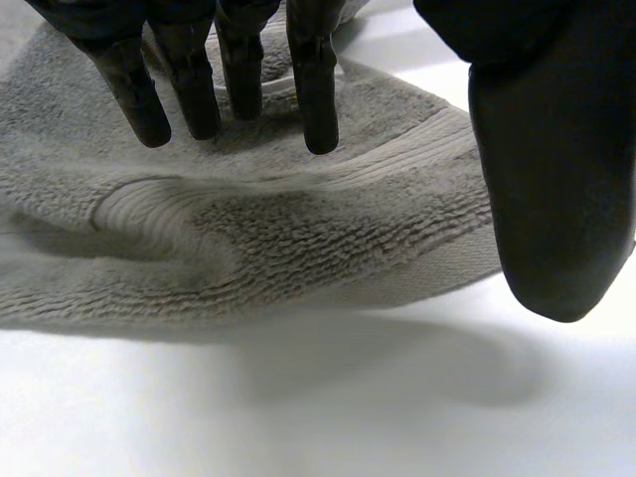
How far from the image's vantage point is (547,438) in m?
0.132

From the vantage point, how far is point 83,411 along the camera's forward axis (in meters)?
0.151

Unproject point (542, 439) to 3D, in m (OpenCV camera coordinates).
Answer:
(0.076, 0.068, 0.132)

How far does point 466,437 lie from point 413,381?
2.5 centimetres

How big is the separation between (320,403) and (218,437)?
0.039 metres

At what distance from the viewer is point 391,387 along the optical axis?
145 mm

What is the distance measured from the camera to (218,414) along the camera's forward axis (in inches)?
5.74

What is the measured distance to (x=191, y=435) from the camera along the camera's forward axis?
143 mm

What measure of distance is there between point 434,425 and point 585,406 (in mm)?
53

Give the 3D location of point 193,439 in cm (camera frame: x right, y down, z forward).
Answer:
(-4.6, 7.3, 14.2)

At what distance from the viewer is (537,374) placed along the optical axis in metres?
0.143

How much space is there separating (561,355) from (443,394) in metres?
0.047

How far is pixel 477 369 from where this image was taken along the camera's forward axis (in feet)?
0.478

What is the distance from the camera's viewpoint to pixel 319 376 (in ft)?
0.491

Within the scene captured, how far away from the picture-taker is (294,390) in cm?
14.8

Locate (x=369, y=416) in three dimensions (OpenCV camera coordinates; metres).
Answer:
(0.018, 0.064, 0.141)

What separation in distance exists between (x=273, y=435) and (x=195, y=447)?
2.9 centimetres
